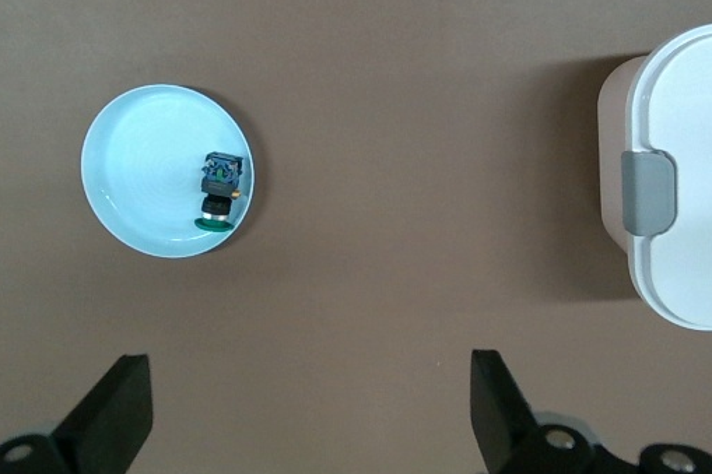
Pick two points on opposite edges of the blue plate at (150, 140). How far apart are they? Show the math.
Actual span ≈ 18.3 cm
Edge pixels: (167, 85), (167, 256)
Span in pixels = 256 - 85 = 171 px
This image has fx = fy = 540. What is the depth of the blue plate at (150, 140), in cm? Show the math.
Distance = focal length · actual span / span in pixels = 540 · 18.3 / 171 = 57.8 cm
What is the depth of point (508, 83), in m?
0.550
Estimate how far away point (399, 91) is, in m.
0.558
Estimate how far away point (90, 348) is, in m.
0.627
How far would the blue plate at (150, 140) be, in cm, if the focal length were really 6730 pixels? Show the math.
Distance = focal length · actual span / span in pixels = 6730 · 18.3 / 171 = 720.2 cm
